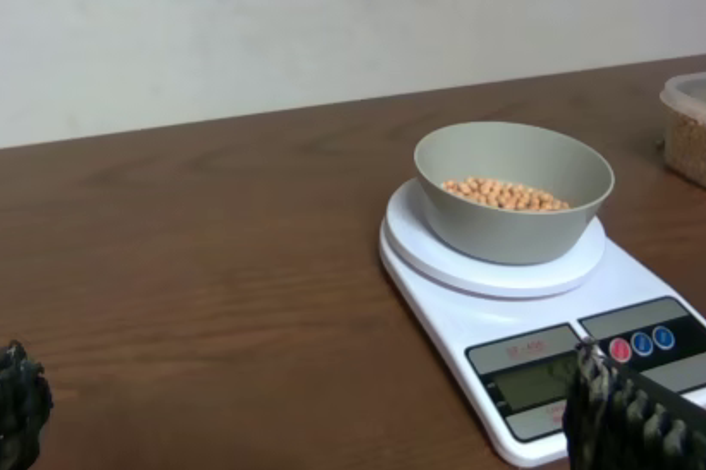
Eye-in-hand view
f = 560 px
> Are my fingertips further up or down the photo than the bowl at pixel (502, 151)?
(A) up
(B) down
B
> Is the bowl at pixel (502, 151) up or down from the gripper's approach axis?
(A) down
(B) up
A
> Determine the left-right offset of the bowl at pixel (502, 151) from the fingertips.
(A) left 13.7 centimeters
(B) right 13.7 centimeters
B
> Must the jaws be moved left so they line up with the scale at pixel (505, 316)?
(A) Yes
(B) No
B
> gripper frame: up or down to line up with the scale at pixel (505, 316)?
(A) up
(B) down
B
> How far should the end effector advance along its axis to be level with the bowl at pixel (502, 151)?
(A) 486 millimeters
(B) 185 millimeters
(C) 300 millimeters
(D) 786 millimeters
C
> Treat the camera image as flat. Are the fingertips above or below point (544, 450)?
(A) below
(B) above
B
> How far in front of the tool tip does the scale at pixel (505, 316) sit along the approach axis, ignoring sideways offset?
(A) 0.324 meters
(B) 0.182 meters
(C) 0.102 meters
B
